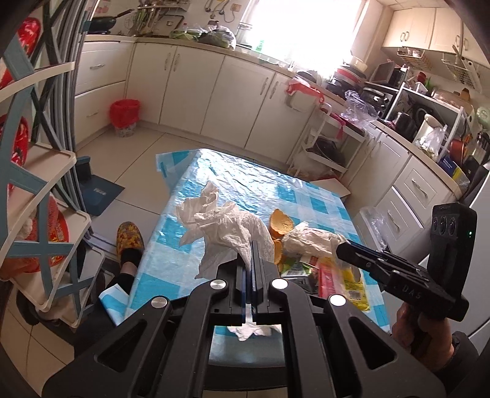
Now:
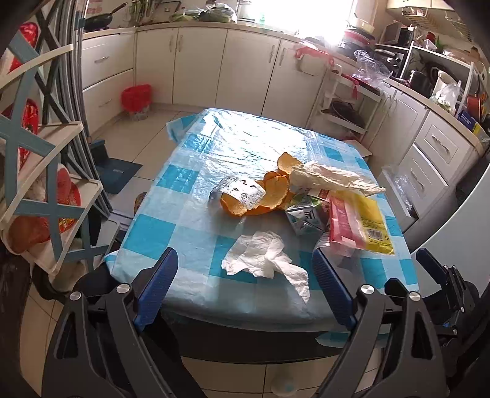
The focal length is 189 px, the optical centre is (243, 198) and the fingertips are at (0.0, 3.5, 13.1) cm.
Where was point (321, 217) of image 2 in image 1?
[311, 283]
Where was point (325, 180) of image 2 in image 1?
[315, 248]
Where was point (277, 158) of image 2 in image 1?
[269, 215]
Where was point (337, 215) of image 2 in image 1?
[325, 282]
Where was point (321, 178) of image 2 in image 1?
[313, 246]
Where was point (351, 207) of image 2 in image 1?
[336, 271]
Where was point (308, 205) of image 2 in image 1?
[301, 272]
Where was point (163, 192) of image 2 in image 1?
[164, 250]
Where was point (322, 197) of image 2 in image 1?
[312, 263]
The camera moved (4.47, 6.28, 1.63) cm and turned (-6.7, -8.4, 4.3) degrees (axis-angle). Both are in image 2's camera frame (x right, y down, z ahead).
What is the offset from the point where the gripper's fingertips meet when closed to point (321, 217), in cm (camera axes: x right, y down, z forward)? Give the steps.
In image 1: (311, 283)
Lens distortion: too large to triangulate
Estimated depth ≈ 22.4 cm
Right of the camera ≈ 9.9 cm
Down from the camera ≈ 2.4 cm
From the fingertips = (right, down, depth) − fingertips = (9.9, 2.4, 22.4) − (0.0, 3.5, 13.1) = (9.9, -1.1, 9.3) cm
If I closed now, would that point be between the fingertips? no
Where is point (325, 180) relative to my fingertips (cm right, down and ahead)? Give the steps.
In image 1: (315, 248)
Lens distortion: too large to triangulate
Estimated depth ≈ 24.7 cm
Right of the camera ≈ 11.5 cm
Down from the camera ≈ -2.6 cm
From the fingertips = (right, down, depth) − fingertips = (11.5, -2.6, 24.7) − (0.0, 3.5, 13.1) = (11.5, -6.1, 11.6) cm
If I closed now, would that point be between the fingertips? no
